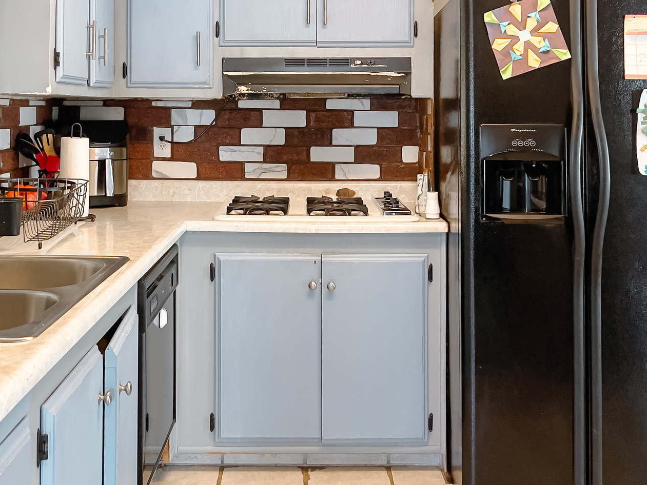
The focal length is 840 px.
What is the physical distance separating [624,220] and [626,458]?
0.73 metres

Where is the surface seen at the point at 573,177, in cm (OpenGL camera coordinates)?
(74, 19, -256)

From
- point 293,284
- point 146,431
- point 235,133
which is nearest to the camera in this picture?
point 146,431

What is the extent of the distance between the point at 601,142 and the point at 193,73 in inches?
57.9

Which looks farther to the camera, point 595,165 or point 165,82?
point 165,82

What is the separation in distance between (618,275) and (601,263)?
7 cm

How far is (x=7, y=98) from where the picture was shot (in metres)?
2.89

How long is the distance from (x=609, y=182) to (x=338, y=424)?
1208mm

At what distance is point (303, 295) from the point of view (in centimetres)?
290

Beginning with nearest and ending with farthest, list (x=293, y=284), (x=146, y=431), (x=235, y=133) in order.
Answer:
(x=146, y=431), (x=293, y=284), (x=235, y=133)

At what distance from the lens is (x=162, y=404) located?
2.63 metres

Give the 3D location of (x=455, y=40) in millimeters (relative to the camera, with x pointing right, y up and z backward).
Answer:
(410, 631, -2663)

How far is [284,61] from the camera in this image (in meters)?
3.11

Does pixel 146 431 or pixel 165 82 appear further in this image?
pixel 165 82

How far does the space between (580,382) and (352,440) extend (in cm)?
82

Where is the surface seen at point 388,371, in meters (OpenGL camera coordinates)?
(0.22, -0.45, -2.94)

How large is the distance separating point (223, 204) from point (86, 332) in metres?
1.85

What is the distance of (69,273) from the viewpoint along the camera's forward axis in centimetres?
205

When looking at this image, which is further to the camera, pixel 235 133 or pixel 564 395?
pixel 235 133

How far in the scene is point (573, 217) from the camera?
2568 millimetres

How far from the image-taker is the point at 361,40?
3125mm

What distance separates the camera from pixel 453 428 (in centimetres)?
284

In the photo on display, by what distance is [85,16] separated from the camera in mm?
2785
